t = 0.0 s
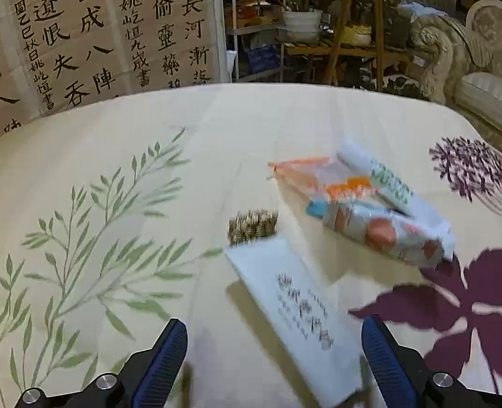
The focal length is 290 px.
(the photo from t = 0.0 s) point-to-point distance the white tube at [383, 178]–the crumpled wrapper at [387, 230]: 5.7 centimetres
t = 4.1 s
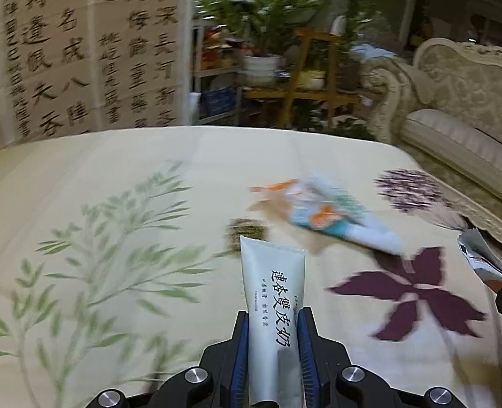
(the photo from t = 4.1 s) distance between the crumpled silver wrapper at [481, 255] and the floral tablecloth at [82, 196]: 34.3 centimetres
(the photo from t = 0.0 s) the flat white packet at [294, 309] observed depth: 11.9 centimetres
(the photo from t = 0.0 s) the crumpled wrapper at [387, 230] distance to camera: 13.4 centimetres
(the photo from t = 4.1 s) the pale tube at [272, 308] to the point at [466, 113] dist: 212.3 centimetres
